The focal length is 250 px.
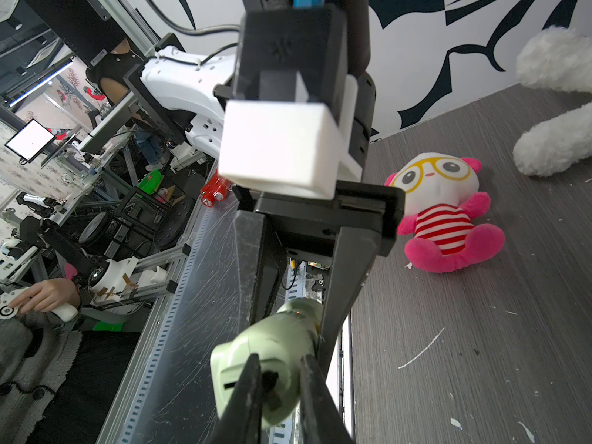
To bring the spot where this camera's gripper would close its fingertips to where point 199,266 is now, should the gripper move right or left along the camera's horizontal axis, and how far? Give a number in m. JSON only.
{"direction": "left", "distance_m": 0.271}

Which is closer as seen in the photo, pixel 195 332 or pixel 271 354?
pixel 271 354

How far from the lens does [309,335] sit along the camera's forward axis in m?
0.12

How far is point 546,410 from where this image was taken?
10.13 inches

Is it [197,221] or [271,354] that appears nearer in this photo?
[271,354]

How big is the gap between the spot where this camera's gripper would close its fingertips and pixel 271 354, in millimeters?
9

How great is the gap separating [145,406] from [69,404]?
0.38 meters

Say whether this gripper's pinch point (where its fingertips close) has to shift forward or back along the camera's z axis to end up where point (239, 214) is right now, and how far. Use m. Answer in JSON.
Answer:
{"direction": "forward", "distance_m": 0.052}

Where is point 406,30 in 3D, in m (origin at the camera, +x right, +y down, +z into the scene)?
(0.221, -0.358, 0.511)

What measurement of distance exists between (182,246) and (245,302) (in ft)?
2.27

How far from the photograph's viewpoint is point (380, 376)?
1.123 ft

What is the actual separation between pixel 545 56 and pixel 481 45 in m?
0.21

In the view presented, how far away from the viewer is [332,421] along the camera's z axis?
0.212ft

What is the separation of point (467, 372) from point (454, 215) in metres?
0.18

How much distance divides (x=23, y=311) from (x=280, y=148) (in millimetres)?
1053

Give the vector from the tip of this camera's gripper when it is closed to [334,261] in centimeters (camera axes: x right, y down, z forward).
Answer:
(2.3, -3.2, 3.6)

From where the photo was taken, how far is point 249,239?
0.466 ft

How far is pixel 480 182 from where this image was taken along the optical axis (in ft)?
1.39

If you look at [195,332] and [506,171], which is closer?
[506,171]

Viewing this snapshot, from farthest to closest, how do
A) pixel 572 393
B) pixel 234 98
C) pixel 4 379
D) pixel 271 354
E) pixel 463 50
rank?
1. pixel 4 379
2. pixel 463 50
3. pixel 572 393
4. pixel 271 354
5. pixel 234 98

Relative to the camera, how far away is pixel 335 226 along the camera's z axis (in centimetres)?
13.8

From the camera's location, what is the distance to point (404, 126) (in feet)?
2.17

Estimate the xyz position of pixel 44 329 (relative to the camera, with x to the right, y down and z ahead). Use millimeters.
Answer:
(-785, 312, 741)

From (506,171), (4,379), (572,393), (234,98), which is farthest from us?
(4,379)

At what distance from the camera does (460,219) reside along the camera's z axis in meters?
0.34

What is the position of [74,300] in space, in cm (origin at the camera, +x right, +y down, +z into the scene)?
(-69.6, 23.0, 75.1)

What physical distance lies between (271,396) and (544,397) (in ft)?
1.08
